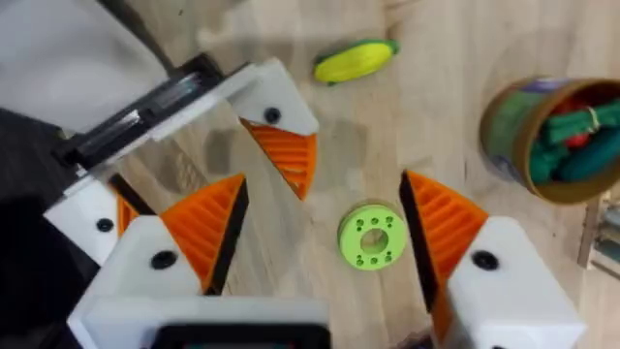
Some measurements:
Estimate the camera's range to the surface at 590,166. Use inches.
16 in.

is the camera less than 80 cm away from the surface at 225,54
Yes.

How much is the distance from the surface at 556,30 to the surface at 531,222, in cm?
26 cm.

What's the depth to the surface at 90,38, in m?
0.15 m.

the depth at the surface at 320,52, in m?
0.39 m.

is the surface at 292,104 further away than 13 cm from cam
Yes.

